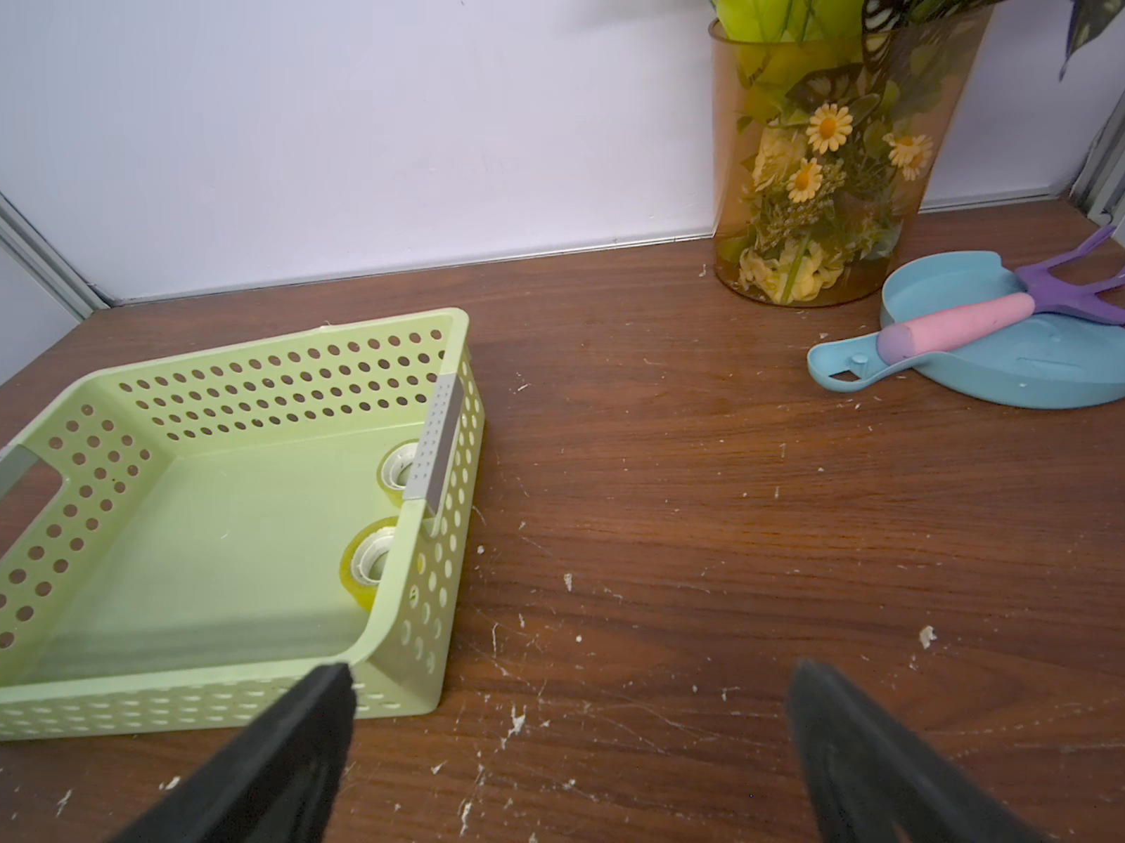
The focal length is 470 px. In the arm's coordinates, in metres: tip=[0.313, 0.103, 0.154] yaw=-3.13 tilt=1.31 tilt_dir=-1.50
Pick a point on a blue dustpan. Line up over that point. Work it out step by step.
Blue dustpan: at (1057, 361)
Spot straight below the gripper: (641, 839)
Gap right in the picture ~ 0.283 m
Gap up in the picture ~ 0.208 m
Picture right, in the arm's axes = (cos(yaw), sin(yaw)) = (cos(-3.13), sin(-3.13)) = (-1.000, -0.012)
Picture up, in the arm's axes = (-sin(yaw), cos(yaw)) = (0.012, -1.000)
Move = gap right * picture right + gap up * picture up = 0.283 * (-1.000, -0.012) + 0.208 * (0.012, -1.000) = (-0.281, -0.211) m
Goal = tip + move = (0.313, 0.103) + (-0.281, -0.211) = (0.032, -0.108) m
Length of the move = sqrt((-0.281)**2 + (-0.211)**2) = 0.351 m
Lined up before the move (within 0.02 m)? 0.351 >= 0.02, so no
